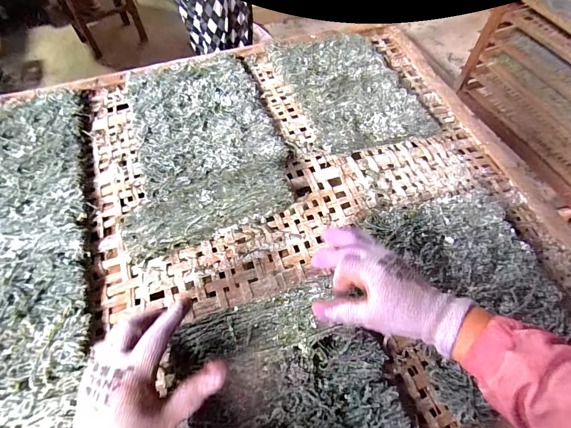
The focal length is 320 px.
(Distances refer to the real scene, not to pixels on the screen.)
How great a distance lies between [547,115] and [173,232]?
1.73m

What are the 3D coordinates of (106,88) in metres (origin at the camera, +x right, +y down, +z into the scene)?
(-0.343, -0.243, 0.640)

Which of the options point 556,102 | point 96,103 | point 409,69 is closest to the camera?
point 96,103

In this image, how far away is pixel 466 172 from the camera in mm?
530

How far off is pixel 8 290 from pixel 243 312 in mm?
289

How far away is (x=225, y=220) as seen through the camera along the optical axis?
0.42m

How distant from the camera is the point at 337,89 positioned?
592 millimetres

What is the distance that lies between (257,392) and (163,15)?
8.378 ft

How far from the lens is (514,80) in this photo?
148.4 cm

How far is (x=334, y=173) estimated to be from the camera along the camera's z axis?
50.2 cm

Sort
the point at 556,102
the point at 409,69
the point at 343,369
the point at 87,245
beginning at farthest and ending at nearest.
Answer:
1. the point at 556,102
2. the point at 409,69
3. the point at 87,245
4. the point at 343,369

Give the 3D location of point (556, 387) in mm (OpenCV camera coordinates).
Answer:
(203, 129, 228)

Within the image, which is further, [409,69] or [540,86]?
[540,86]

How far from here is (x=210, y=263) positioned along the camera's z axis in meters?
0.43

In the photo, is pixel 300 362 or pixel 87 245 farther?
pixel 87 245

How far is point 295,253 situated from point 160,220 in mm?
180

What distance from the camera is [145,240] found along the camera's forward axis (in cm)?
40.2

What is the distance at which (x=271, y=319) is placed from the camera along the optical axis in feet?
1.16

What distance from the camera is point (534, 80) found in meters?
1.40

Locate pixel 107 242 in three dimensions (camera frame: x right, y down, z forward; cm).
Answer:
(-24.0, 3.9, 45.0)

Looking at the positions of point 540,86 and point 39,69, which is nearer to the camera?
point 540,86

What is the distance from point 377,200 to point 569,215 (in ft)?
5.04

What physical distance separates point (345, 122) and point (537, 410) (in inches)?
17.15
